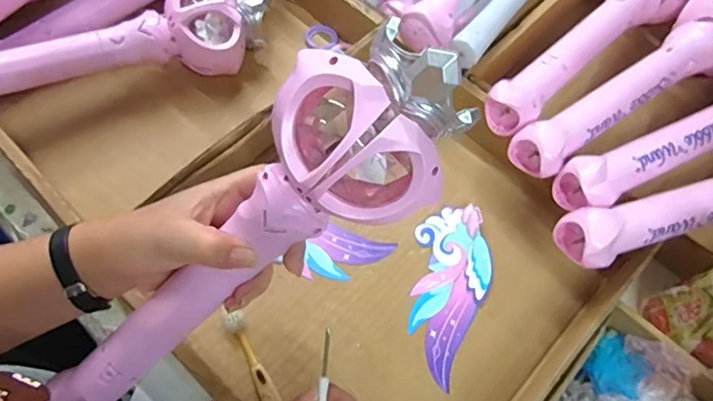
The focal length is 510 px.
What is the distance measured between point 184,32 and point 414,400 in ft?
1.355

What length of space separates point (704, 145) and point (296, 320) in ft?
1.319

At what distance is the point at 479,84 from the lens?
52.2 centimetres

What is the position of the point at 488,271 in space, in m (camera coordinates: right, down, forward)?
(0.124, 0.067, 0.481)

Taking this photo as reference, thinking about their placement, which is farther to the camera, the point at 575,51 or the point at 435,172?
the point at 575,51

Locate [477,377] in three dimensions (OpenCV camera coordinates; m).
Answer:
(0.105, 0.155, 0.443)

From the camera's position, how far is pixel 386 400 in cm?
42.1

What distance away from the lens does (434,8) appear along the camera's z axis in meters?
0.503

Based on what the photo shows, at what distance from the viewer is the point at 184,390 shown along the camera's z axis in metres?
0.418

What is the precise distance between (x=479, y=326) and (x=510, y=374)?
1.89 inches

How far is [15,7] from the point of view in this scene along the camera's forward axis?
1.603ft

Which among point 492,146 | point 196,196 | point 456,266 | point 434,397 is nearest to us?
point 196,196

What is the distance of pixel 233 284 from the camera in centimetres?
31.3

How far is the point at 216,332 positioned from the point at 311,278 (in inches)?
3.82

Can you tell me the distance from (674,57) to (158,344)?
0.539 m

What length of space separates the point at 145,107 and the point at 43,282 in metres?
0.263

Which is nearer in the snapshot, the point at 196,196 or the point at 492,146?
the point at 196,196

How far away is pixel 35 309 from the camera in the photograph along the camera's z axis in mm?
332

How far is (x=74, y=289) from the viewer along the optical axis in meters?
0.315

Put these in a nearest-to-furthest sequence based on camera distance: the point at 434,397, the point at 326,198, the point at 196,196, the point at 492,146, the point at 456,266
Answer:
the point at 326,198, the point at 196,196, the point at 434,397, the point at 456,266, the point at 492,146

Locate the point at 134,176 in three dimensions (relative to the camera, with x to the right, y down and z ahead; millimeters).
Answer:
(-228, -25, 508)

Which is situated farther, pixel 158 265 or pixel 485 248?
pixel 485 248

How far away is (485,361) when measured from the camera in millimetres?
449
